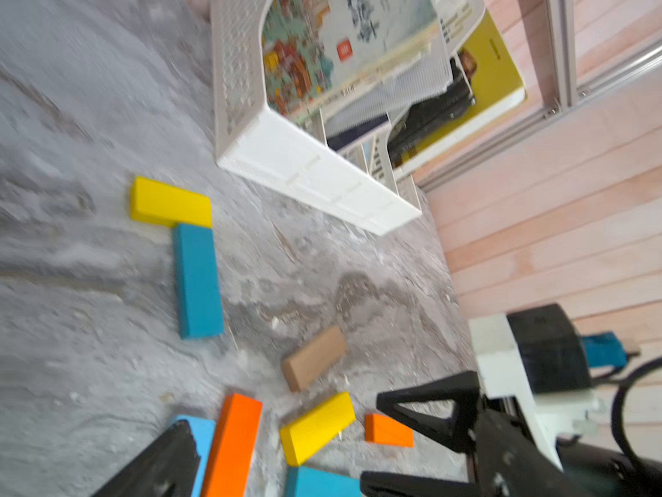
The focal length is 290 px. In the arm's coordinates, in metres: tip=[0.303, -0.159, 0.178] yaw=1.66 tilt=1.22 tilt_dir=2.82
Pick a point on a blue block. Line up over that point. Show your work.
Blue block: at (195, 260)
Spot straight below the gripper: (151, 445)
Offset right in the picture ≈ -0.011 m, ignoring height (the point only appears right of the landing spot because of the viewpoint)
Offset up in the picture ≈ 0.123 m
Picture right, in the arm's axes = (cos(yaw), sin(yaw)) = (cos(1.66), sin(1.66)) = (-0.089, 0.996)
Picture up, in the arm's axes = (-sin(yaw), cos(yaw)) = (-0.996, -0.089)
Move = offset right · picture right + offset up · picture up = -0.011 · (-0.089, 0.996) + 0.123 · (-0.996, -0.089) = (-0.122, -0.022) m
Target = tip + move = (0.303, -0.159) + (-0.122, -0.022) = (0.181, -0.181) m
Length of the move = √((-0.122)² + (-0.022)²) = 0.124 m
Already lined up (within 0.02 m)? 0.124 ≥ 0.02, so no
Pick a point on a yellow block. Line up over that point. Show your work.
Yellow block: at (304, 437)
Spot straight below the gripper: (151, 445)
Offset right in the picture ≈ 0.123 m
Offset up in the picture ≈ 0.009 m
Picture right, in the arm's axes = (cos(yaw), sin(yaw)) = (cos(1.66), sin(1.66)) = (-0.089, 0.996)
Picture up, in the arm's axes = (-sin(yaw), cos(yaw)) = (-0.996, -0.089)
Move = offset right · picture right + offset up · picture up = 0.123 · (-0.089, 0.996) + 0.009 · (-0.996, -0.089) = (-0.020, 0.122) m
Target = tip + move = (0.303, -0.159) + (-0.020, 0.122) = (0.283, -0.037) m
Length of the move = √((-0.020)² + 0.122²) = 0.124 m
Already lined up (within 0.02 m)? 0.124 ≥ 0.02, so no
